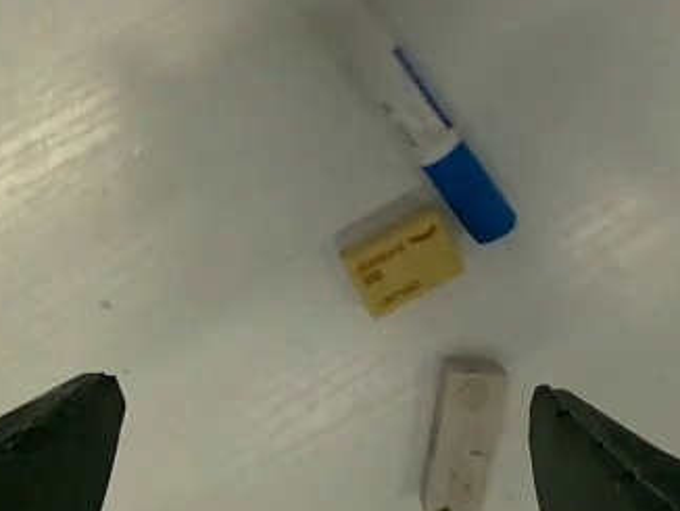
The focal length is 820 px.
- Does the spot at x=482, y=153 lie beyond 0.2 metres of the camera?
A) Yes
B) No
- A)
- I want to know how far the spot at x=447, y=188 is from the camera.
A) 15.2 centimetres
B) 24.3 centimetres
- B)
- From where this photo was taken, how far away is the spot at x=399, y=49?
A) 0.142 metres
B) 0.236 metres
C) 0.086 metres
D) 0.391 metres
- B)
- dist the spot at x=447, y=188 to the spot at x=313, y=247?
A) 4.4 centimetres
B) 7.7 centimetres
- A)
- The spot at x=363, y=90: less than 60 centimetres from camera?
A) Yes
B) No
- A)
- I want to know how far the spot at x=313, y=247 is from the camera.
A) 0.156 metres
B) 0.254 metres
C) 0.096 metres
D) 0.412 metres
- B)
